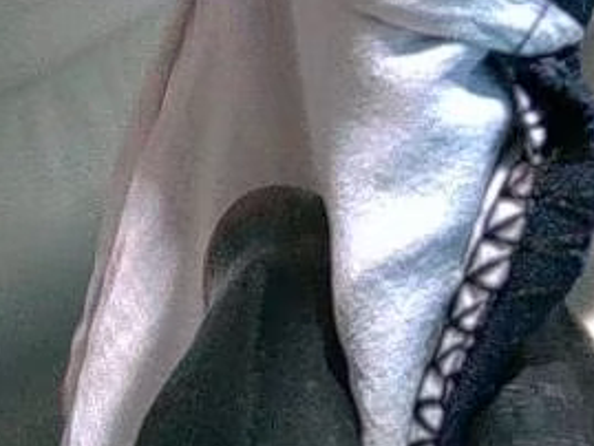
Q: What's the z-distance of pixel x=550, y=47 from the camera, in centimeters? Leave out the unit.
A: 6.1
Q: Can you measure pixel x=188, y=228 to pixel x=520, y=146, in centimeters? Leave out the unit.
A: 7.7
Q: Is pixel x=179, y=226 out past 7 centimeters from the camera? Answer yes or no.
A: Yes
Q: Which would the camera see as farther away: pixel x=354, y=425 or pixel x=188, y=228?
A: pixel x=188, y=228
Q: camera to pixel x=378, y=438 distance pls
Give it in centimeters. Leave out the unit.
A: 6.3
